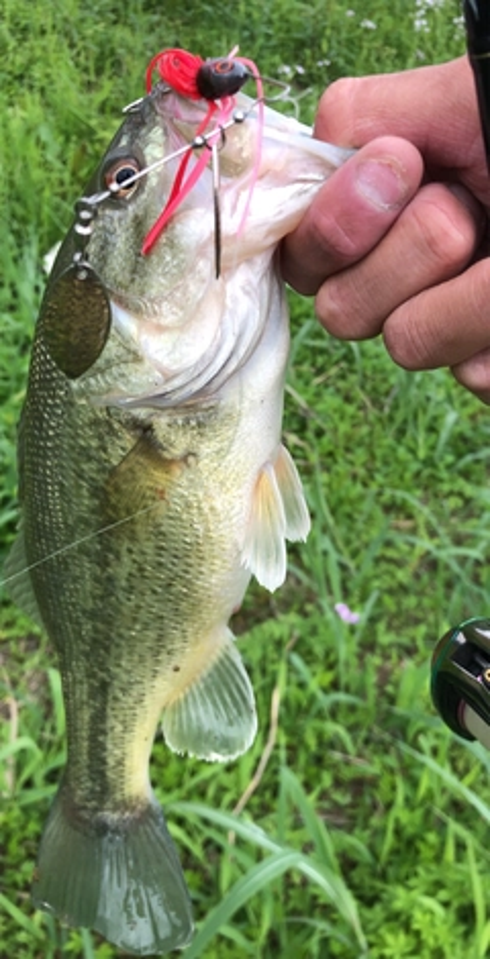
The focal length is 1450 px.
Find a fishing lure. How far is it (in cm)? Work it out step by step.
Pixel: (219, 113)
Endpoints: (211, 60), (217, 274)
Span in the image = sqrt((217 - 211)^2 + (274 - 60)^2) = 214 px
Physical span: about 5.6 cm
Depth = focal length * physical span / span in the image = 1450 * 5.6 / 214 = 37.9 cm
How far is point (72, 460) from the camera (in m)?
0.439
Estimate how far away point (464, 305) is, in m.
0.408
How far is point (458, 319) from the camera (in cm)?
41.2
